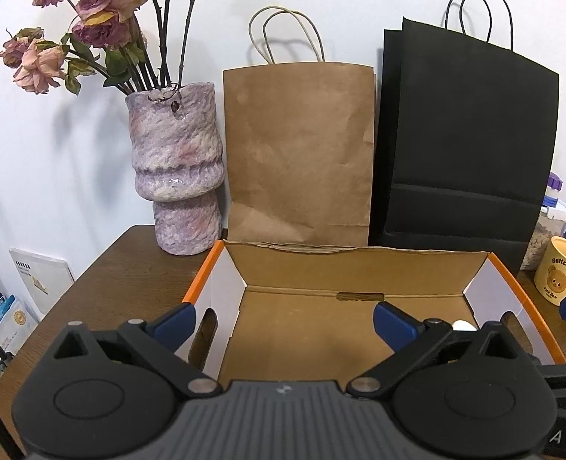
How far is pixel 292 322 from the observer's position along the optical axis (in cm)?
28.8

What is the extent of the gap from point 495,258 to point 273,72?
14.29 inches

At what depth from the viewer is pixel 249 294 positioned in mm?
325

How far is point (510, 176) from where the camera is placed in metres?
0.272

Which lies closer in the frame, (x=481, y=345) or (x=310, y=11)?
(x=481, y=345)

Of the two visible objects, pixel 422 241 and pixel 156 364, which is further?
pixel 422 241

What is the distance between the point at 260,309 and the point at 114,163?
412 mm

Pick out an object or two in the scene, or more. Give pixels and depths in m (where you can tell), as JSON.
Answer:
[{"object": "open cardboard box", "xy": [206, 277], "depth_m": 0.251}, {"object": "cap", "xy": [464, 326]}, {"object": "brown paper bag", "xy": [298, 153], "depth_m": 0.353}, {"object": "purple vase", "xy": [176, 180], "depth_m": 0.333}, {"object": "black paper bag", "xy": [470, 146], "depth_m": 0.270}]

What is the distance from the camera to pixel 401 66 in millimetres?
249

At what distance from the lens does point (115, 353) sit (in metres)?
0.078

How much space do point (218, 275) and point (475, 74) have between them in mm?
373

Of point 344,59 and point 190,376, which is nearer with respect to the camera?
point 190,376

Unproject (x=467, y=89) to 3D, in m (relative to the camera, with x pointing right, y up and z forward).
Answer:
(0.214, 0.165, 0.241)

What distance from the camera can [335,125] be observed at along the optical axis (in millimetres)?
332

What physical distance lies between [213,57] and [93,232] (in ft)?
1.588

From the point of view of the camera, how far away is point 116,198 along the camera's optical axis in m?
0.506

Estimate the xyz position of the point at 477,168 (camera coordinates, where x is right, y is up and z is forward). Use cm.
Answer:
(24.1, 7.8, 28.0)

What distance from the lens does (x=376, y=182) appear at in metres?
0.365
